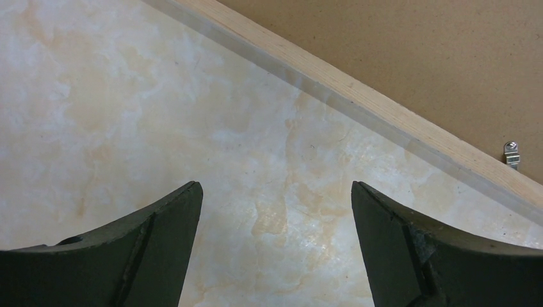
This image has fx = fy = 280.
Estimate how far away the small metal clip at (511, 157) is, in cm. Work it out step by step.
Physical span ~ 1.8 cm
Edges: (511, 141), (511, 167)
Span in the image = 167 - 141 = 26 px
Distance = focal length * physical span / span in the image = 280 * 1.8 / 26 = 19.4 cm
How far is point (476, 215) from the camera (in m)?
0.215
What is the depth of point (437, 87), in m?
0.193
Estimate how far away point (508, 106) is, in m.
0.191
